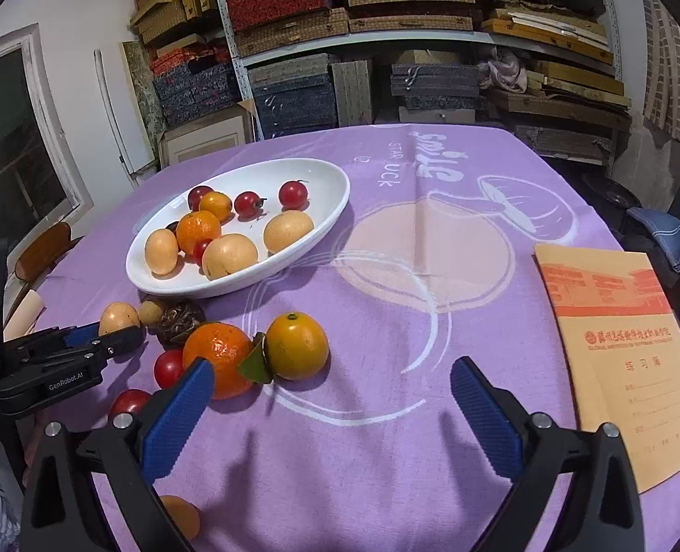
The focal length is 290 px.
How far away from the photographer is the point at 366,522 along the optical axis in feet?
0.318

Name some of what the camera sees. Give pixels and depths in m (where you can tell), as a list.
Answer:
- tangerine (219,360): 0.137 m
- small orange fruit (182,517)
- smaller orange fruit (297,346): 0.146 m
- orange notebook (617,346)

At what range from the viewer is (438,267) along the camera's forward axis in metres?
0.218

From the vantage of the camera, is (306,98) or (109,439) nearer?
(109,439)

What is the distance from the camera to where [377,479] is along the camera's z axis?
0.374 feet

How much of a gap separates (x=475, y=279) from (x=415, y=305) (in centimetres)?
5.6

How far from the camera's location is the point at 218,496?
0.111 m

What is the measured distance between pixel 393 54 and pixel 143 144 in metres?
1.417

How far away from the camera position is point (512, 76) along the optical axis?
2.987ft

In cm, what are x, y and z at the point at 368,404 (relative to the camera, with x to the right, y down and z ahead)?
(1.6, 7.0, 14.7)

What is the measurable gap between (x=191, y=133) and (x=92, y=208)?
0.652 m

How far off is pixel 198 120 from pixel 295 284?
1.486 metres

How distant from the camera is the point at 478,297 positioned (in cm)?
19.1

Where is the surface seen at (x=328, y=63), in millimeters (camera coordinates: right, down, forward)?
(-46, -966, 1043)

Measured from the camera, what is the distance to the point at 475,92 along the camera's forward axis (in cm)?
97.8

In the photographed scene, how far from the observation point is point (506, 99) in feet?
2.883

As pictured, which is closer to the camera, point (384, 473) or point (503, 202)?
point (384, 473)

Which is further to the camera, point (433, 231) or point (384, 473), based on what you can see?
point (433, 231)
